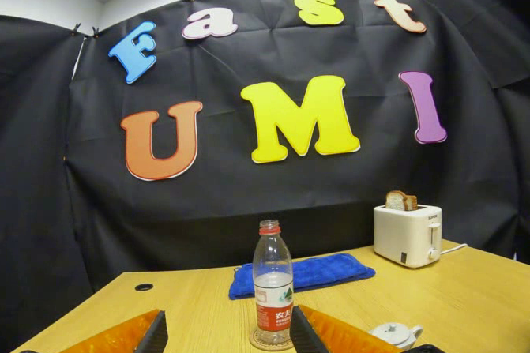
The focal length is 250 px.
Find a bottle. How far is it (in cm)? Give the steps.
Location: (273, 261)
Opposite edges: (253, 282), (292, 282)
Size in the image = 292 - 253 = 39 px
Real size ≈ 5.2 cm
Depth = focal length · real size / size in the image = 250 · 5.2 / 39 = 33.3 cm
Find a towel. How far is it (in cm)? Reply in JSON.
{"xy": [318, 272], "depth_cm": 54.6}
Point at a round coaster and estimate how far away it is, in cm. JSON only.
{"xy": [262, 347], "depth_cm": 32.1}
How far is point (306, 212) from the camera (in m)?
0.71
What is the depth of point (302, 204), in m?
0.70
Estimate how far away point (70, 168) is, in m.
0.74
